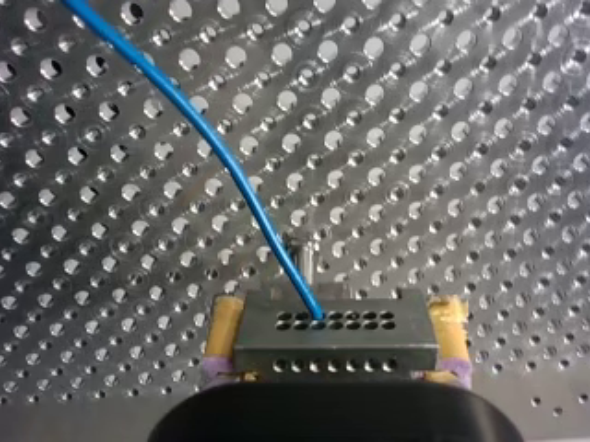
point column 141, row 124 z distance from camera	11.3 inches.
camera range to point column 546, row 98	10.8 inches.
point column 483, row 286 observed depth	12.9 inches.
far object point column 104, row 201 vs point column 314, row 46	Point column 104, row 201.
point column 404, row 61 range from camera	10.5 inches.
